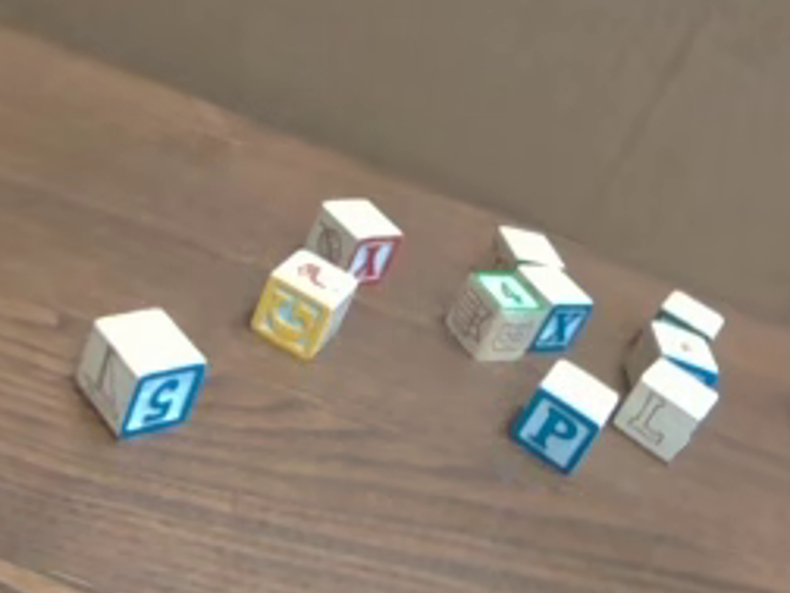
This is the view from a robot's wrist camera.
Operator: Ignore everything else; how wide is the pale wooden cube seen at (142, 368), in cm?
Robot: 3.8 cm.
